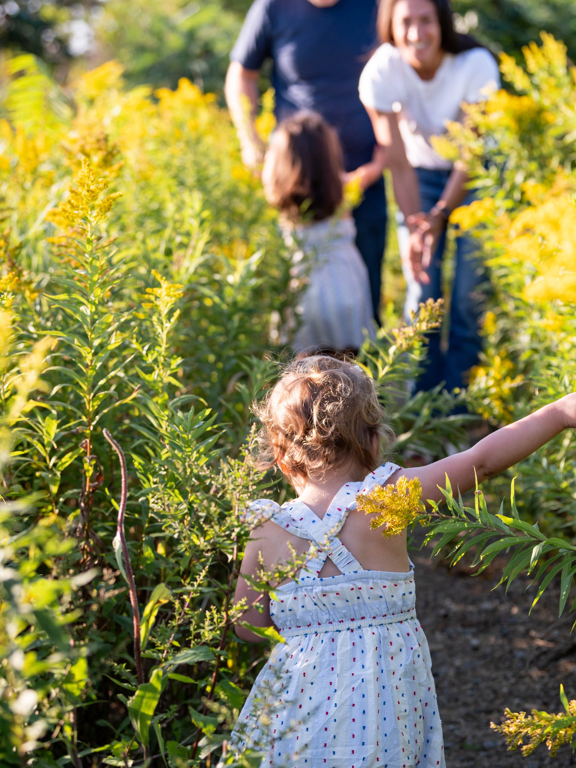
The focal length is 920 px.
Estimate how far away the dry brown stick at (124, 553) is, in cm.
123.0
